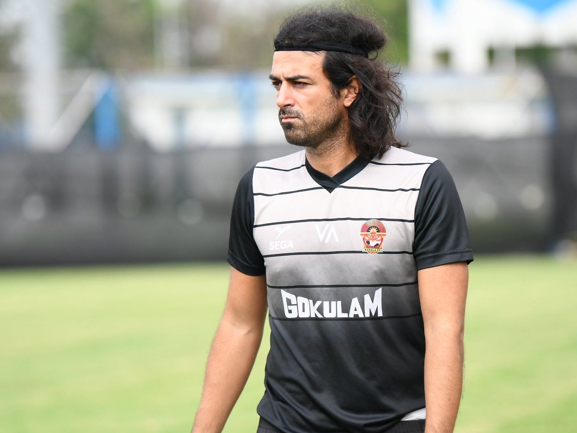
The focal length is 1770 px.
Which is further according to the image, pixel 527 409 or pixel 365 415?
pixel 527 409

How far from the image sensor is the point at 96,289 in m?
25.8

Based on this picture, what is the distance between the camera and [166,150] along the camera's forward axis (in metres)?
30.5

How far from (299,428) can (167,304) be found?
16780 mm

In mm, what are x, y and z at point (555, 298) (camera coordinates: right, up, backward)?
(3248, -998, -21589)

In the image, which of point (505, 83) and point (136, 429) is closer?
point (136, 429)

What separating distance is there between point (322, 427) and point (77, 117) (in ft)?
102

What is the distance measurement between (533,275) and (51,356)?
1101cm

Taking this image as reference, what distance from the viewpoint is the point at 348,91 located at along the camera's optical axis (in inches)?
240

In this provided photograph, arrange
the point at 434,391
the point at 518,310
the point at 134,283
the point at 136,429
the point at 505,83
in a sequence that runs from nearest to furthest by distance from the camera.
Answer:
1. the point at 434,391
2. the point at 136,429
3. the point at 518,310
4. the point at 134,283
5. the point at 505,83

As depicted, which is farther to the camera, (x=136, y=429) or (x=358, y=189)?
(x=136, y=429)

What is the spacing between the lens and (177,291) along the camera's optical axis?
24.6 m

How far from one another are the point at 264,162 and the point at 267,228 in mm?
487

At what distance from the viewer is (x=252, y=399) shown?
13.2 metres

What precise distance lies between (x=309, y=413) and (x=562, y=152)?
978 inches

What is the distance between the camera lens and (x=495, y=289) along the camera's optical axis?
76.4ft

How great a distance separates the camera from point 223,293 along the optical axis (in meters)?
24.0

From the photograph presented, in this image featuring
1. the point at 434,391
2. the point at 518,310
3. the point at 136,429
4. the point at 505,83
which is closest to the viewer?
the point at 434,391

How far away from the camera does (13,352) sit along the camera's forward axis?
17.0m

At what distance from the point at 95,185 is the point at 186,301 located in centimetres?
760

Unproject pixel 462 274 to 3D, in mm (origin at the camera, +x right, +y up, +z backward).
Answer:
(545, -180, -5536)

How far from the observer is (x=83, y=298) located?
949 inches

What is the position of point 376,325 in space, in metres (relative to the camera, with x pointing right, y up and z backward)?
(0.28, -0.35, -5.68)
